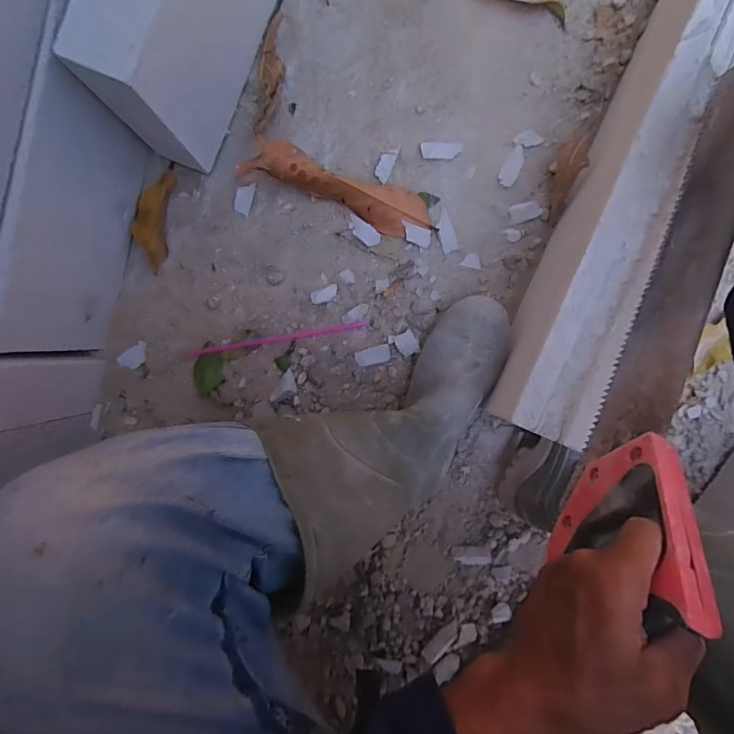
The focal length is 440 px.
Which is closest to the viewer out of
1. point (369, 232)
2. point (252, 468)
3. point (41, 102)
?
point (252, 468)

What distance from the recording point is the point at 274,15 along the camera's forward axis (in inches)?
22.94

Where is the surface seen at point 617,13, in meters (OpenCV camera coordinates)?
(0.335, -0.473, 0.585)

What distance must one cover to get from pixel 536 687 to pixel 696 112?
505 millimetres

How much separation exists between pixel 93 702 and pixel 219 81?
2.015ft

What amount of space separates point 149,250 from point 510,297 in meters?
0.497

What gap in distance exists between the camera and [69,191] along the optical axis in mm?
465

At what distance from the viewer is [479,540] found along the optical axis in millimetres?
607

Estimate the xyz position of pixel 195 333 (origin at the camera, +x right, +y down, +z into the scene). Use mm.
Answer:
(-236, -46, 605)

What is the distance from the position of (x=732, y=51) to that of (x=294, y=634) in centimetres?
81.6

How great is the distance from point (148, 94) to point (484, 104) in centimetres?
41.6

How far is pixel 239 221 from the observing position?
0.600 metres

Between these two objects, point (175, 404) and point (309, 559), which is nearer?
point (309, 559)

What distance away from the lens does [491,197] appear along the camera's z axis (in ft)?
1.955

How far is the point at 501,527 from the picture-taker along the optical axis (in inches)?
23.56

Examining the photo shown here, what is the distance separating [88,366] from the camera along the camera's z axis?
0.562 metres

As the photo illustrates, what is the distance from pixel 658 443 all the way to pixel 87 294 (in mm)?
602

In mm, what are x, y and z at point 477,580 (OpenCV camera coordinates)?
(153, 297, 607)

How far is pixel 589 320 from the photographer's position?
416 millimetres

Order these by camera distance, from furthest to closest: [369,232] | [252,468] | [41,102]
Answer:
[369,232] → [41,102] → [252,468]

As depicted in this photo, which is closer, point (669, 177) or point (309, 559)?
point (309, 559)

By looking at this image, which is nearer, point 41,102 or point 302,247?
point 41,102

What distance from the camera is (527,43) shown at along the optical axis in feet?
1.948
